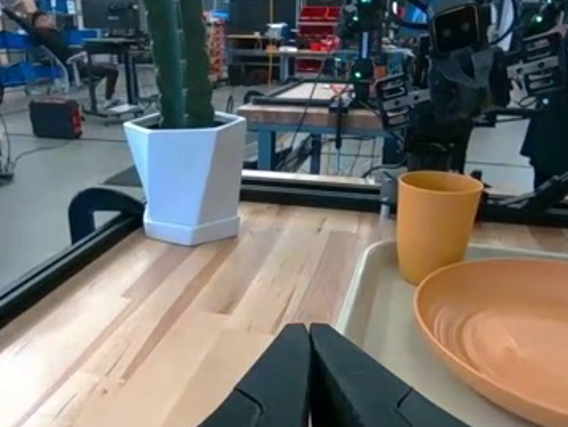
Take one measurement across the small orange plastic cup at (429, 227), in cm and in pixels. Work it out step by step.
Real size ≈ 6.9 cm
Edge pixels: (396, 226), (471, 229)
Size in the image = √((471 − 396)² + (229 − 226)²) = 75 px
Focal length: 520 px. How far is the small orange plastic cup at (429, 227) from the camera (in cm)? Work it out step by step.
Distance = focal length × real size ÷ size in the image = 520 × 6.9 ÷ 75 = 47.8 cm
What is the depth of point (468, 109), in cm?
51.8
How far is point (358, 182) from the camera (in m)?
0.845
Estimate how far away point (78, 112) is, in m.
5.280
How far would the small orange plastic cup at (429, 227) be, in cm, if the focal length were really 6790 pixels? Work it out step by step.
Distance = focal length × real size ÷ size in the image = 6790 × 6.9 ÷ 75 = 624.7 cm
